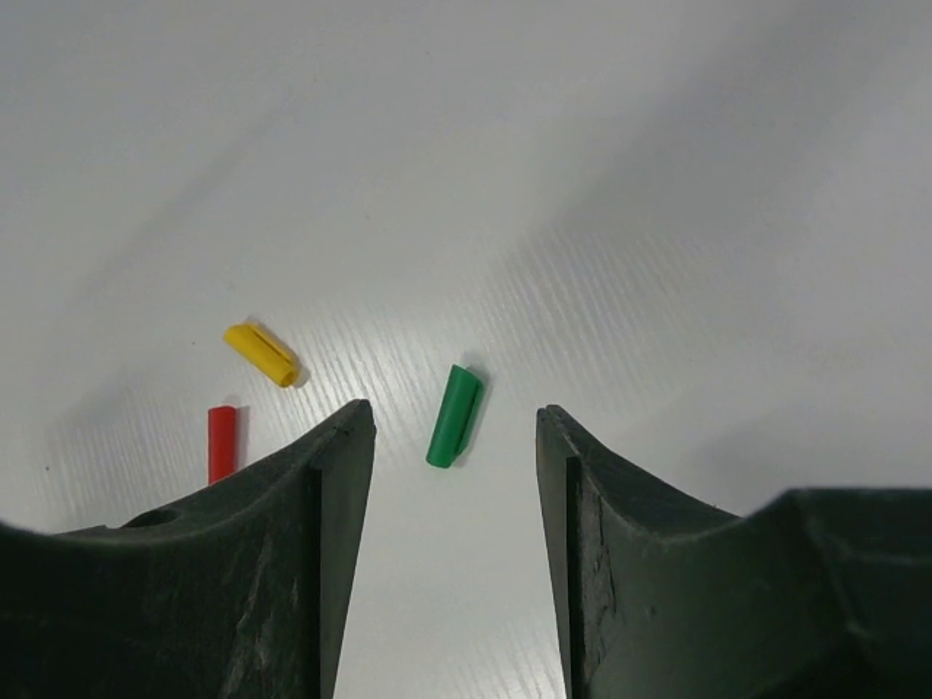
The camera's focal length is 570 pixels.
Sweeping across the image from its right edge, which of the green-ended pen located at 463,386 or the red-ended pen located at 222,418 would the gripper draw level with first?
the green-ended pen

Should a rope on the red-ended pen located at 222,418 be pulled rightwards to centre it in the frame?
yes

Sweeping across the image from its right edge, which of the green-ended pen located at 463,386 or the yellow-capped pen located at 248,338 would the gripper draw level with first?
the green-ended pen

